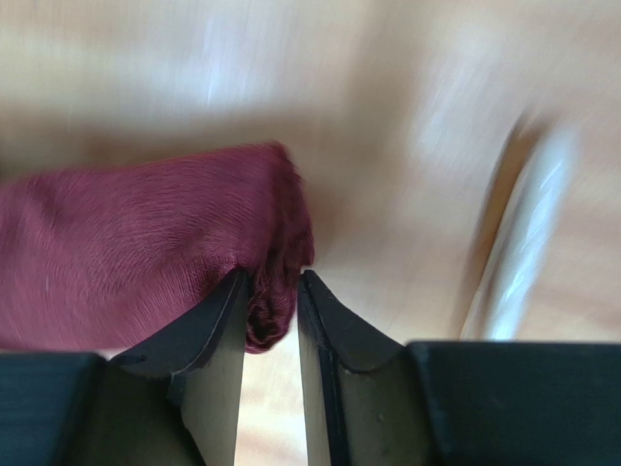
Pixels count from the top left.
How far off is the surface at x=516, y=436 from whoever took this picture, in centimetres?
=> 3.1 centimeters
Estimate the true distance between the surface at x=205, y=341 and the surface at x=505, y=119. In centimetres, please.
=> 10.3 centimeters
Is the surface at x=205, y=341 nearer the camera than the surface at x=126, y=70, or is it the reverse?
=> the surface at x=205, y=341
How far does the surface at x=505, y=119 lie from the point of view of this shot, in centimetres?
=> 12.4 centimeters
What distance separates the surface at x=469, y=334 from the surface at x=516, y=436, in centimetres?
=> 13.8 centimeters
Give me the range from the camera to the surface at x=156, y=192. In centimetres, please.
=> 13.6 centimeters
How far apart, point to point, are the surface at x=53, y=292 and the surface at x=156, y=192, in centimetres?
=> 5.8 centimeters
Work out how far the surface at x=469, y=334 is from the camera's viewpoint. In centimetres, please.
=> 16.1 centimeters
